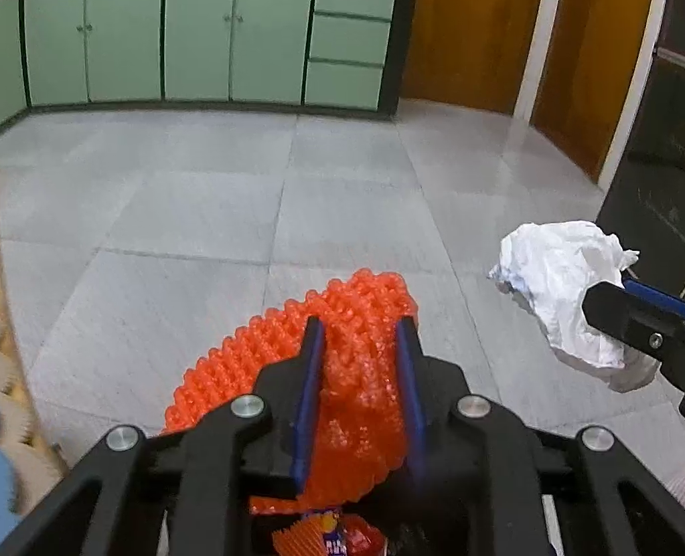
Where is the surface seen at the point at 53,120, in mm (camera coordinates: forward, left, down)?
(1679, 1562, -779)

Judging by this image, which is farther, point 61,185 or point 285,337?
point 61,185

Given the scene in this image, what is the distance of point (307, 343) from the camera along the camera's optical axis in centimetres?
10.8

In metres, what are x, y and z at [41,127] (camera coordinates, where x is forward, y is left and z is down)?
(1.601, 1.569, -0.715)

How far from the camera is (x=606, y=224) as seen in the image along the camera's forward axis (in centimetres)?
117.0

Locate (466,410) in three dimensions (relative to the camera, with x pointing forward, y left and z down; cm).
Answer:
(7.6, -2.4, 2.7)

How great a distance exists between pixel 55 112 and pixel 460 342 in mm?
2335

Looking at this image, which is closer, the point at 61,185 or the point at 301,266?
the point at 301,266

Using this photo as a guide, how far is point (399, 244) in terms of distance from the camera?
115.1 cm

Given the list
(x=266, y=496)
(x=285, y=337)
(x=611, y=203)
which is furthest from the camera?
(x=611, y=203)

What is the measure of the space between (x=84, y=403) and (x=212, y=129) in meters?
1.370

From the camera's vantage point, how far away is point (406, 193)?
4.563ft

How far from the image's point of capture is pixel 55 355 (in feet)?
2.292

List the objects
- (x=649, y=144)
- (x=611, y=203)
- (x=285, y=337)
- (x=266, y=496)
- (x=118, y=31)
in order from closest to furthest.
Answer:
(x=266, y=496) < (x=285, y=337) < (x=649, y=144) < (x=611, y=203) < (x=118, y=31)

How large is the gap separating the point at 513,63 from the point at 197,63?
6.428 ft

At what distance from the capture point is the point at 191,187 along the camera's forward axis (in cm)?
126.8

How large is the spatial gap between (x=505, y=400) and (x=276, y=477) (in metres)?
0.804

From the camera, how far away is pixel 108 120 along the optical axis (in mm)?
1692

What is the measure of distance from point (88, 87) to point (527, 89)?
270.3 centimetres

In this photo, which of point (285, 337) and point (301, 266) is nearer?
point (285, 337)

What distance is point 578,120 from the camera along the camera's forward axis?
2065 mm

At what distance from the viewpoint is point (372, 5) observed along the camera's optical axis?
5.129ft

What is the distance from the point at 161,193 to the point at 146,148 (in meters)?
0.413
